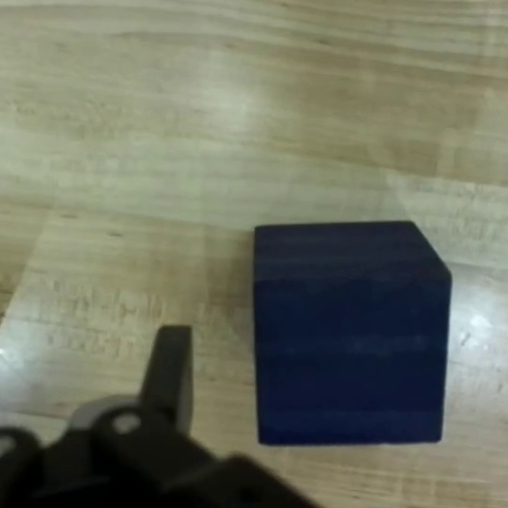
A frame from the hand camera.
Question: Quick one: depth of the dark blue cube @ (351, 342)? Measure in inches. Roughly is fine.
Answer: 7 inches

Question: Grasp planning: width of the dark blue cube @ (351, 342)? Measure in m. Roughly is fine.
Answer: 0.05 metres

